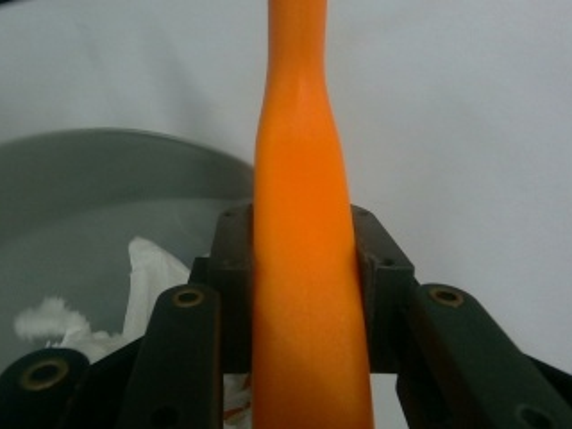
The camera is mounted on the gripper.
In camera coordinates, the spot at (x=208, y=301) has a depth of 70mm.
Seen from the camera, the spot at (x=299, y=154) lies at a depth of 97mm.
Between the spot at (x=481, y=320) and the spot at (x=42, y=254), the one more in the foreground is the spot at (x=481, y=320).
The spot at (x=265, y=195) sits 93mm from the camera.
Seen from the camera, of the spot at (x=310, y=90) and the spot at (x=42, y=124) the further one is the spot at (x=42, y=124).
